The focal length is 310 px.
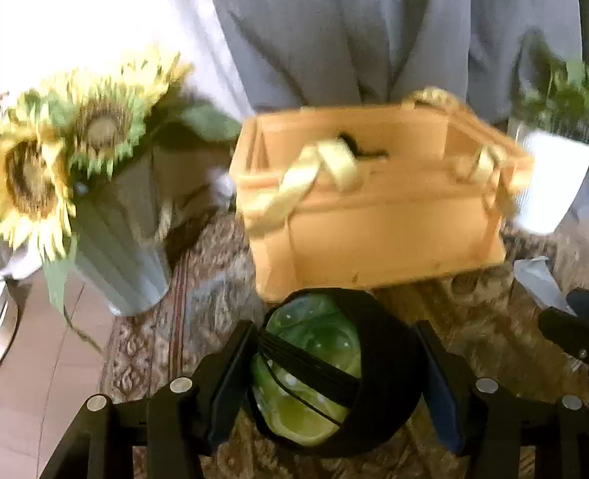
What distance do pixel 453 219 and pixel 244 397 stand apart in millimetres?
270

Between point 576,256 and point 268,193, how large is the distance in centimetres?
42.9

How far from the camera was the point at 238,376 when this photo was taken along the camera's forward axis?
0.087 metres

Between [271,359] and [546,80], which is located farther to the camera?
[546,80]

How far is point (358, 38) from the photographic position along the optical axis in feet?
1.071

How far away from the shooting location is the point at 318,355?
0.084m

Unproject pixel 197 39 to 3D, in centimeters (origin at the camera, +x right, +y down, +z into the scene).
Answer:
(-12.6, -24.3, 30.9)

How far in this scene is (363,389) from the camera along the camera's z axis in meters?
0.072

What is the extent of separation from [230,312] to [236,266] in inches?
2.77

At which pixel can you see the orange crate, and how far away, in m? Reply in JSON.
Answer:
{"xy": [377, 203], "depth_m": 0.258}

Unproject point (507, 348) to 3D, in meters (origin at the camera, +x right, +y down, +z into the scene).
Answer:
(0.201, 0.105, 0.231)

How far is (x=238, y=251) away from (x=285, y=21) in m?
0.292

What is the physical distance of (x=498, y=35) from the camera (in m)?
0.314

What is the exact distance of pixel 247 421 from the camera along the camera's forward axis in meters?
0.218

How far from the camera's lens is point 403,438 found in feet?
0.622

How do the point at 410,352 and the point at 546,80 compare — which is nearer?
the point at 410,352

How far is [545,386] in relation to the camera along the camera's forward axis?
0.188 meters

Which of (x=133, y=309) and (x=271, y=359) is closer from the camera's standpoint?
(x=271, y=359)

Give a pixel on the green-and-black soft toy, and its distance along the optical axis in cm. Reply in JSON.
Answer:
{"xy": [317, 373], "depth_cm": 7.7}
